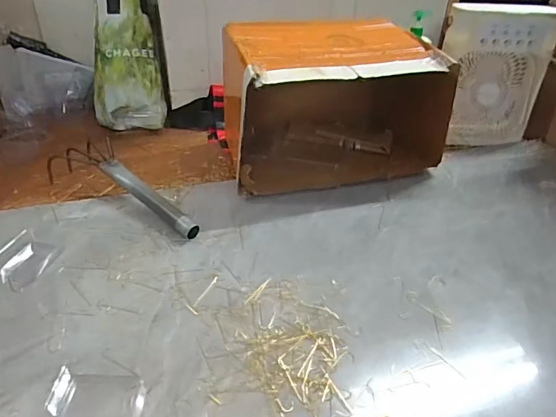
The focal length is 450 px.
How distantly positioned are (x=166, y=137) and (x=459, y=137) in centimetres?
61.1

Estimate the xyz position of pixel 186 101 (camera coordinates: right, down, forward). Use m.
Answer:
(-0.198, -0.234, 0.973)

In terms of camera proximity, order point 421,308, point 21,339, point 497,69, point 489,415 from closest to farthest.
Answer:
1. point 489,415
2. point 21,339
3. point 421,308
4. point 497,69

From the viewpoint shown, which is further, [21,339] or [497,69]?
[497,69]

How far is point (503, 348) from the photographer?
487 millimetres

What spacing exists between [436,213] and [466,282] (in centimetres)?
15.5

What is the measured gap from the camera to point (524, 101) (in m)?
0.912

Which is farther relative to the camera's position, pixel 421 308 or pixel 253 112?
pixel 253 112

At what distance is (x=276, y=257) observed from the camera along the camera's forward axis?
606 mm

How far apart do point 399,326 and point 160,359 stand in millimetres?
270

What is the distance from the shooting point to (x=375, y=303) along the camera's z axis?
1.794 feet

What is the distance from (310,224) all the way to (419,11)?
29.41 inches

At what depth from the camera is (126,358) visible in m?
0.470

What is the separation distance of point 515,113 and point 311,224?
1.814ft

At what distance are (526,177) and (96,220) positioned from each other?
0.752 metres

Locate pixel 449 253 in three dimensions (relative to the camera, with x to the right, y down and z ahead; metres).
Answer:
(0.239, 0.063, 0.625)

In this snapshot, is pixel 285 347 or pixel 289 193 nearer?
pixel 285 347

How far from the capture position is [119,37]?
855mm

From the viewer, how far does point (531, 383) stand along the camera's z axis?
454 millimetres

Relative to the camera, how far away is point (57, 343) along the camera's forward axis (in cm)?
48.6

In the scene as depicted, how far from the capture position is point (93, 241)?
624 millimetres

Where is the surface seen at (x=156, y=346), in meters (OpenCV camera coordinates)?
(-0.131, 0.149, 0.483)

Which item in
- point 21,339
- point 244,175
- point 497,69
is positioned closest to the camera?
point 21,339
